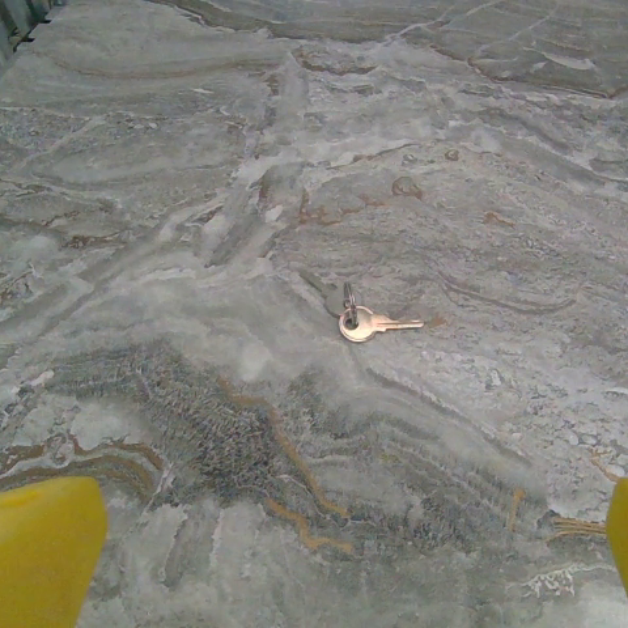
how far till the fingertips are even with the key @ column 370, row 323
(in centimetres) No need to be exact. around 10 centimetres
